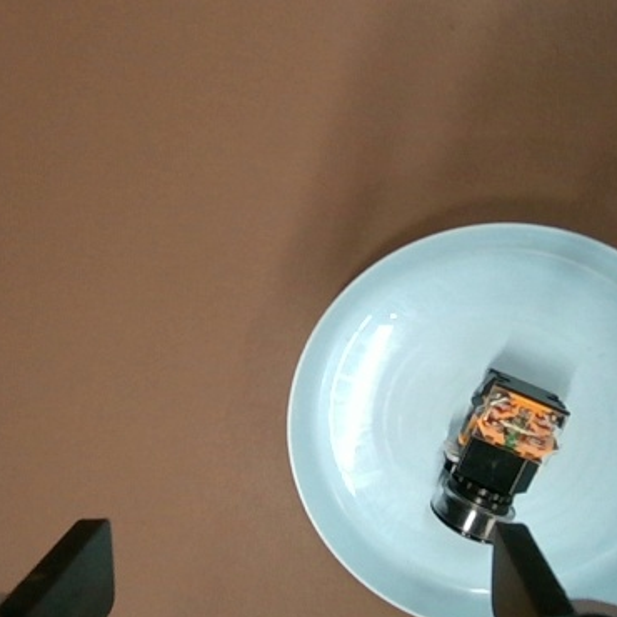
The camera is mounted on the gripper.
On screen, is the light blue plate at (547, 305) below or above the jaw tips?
Above

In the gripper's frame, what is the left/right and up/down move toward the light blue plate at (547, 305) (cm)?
9.7 cm to the right, then 5.6 cm up

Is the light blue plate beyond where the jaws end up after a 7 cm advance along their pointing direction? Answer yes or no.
Yes

